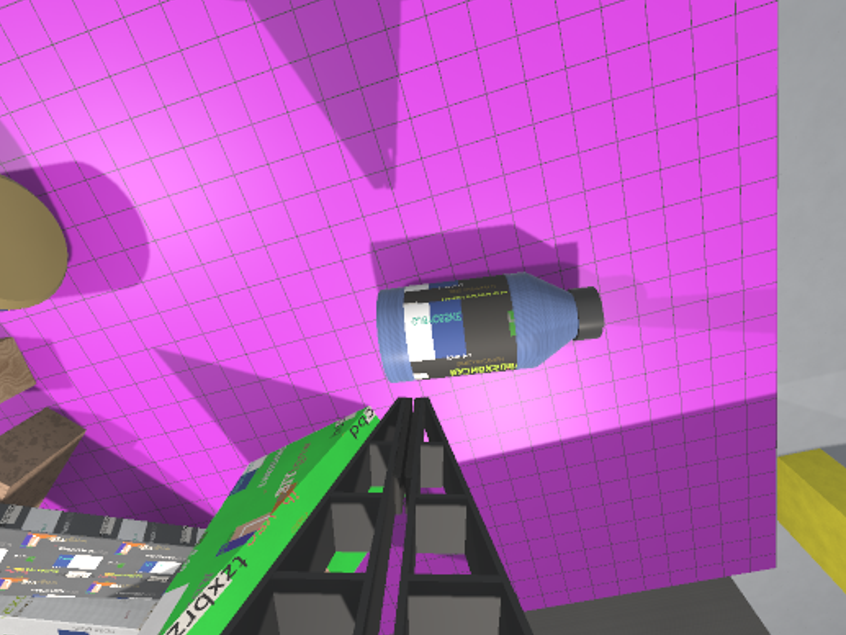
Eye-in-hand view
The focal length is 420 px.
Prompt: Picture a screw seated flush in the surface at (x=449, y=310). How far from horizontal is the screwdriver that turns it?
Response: Approximately 47 degrees.

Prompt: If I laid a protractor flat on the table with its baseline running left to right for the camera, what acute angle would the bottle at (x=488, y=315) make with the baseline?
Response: Approximately 8 degrees.

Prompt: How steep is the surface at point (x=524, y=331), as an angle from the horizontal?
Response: Approximately 10 degrees.

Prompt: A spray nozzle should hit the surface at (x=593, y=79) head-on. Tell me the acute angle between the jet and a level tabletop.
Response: Approximately 90 degrees.

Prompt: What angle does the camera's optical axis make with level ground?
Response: Approximately 70 degrees.

